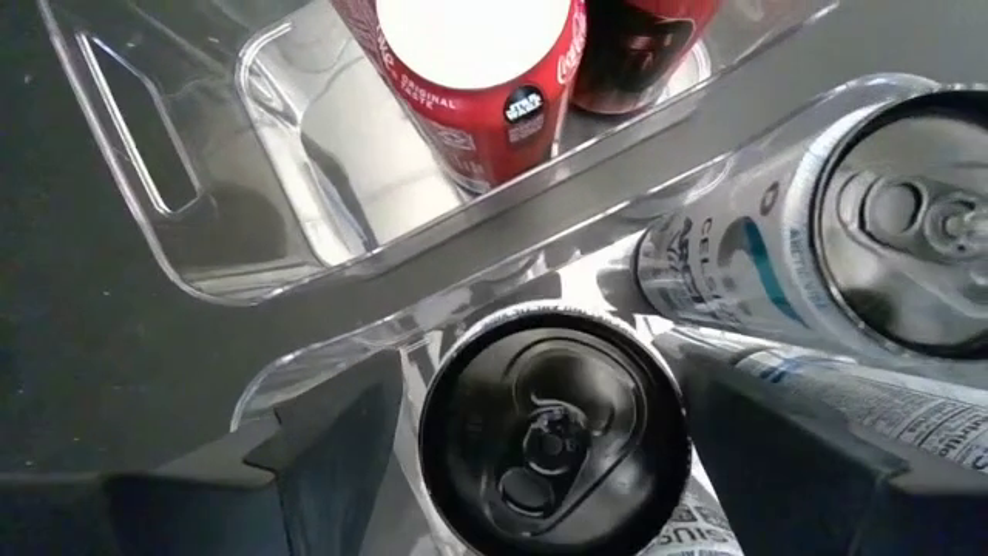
Prompt: From the fingertips, how far forward (along the gripper axis) is the red Coca-Cola can near (479, 56) (meters)? Format: JSON
Response: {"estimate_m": 0.053}

Prompt: How far should the hand move laterally to line up with the red Coca-Cola can near (479, 56) (meters)? Format: JSON Positive means right.
Response: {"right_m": -0.015}

Prompt: How much do I need to move up or down, in my own frame, to center the gripper on the silver can near (822, 254) (meters)? Format: JSON Positive means up.
Response: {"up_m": 0.027}

Prompt: depth from camera for the silver can near (822, 254)
[meters] Format: JSON
Response: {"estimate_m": 0.096}

Prompt: Identify whether the silver can near (822, 254) is left or right of the gripper in the image. Format: JSON
Response: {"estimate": "right"}

Prompt: What is the up/down distance the TCP must travel in the tool frame to align with the red Coca-Cola can near (479, 56) (meters)? Format: JSON Use signs: + is up.
Response: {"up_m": 0.065}

